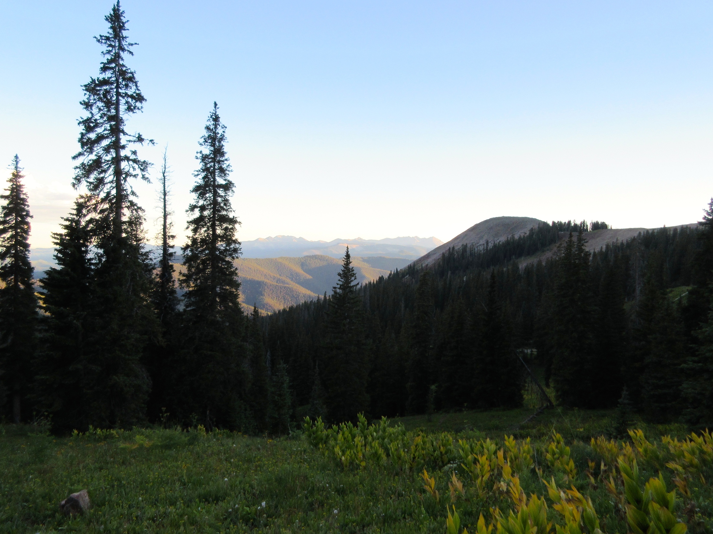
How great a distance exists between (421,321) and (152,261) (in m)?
42.4

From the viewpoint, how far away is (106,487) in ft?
21.2

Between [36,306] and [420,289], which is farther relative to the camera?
[420,289]

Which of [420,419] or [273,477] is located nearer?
[273,477]

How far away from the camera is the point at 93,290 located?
1595cm

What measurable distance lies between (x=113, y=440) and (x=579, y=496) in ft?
43.6

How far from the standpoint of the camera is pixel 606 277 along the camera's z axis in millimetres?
45795

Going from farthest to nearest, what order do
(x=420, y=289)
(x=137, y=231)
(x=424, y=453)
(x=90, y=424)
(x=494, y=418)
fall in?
(x=420, y=289)
(x=494, y=418)
(x=137, y=231)
(x=90, y=424)
(x=424, y=453)

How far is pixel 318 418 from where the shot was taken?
9.16 meters

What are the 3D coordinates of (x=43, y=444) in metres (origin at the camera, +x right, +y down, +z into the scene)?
(-9.40, 5.34, 10.73)

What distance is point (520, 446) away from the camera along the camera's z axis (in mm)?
7227

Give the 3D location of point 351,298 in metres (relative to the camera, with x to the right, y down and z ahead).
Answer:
(-0.54, 3.18, 37.01)

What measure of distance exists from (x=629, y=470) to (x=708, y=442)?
4.86 m

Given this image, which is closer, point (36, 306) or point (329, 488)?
point (329, 488)

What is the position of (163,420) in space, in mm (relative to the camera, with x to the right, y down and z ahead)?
(-9712, 7719, 18186)

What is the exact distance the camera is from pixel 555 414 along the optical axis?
32.7m

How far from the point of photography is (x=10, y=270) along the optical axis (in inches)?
1003

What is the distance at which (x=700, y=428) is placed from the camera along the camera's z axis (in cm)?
2041

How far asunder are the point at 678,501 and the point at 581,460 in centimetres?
400

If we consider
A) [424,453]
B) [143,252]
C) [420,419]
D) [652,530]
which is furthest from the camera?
[420,419]

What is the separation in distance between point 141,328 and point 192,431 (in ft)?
26.7

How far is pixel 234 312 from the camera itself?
73.9 ft

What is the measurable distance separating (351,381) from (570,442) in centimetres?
2669
